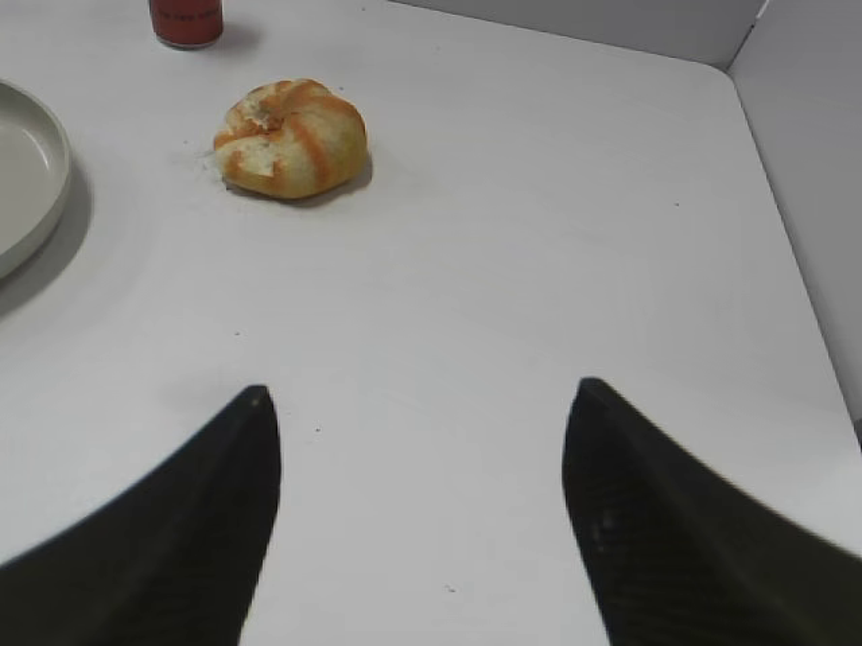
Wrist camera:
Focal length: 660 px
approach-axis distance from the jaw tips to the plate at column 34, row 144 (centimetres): 35.0
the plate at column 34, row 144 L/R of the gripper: left
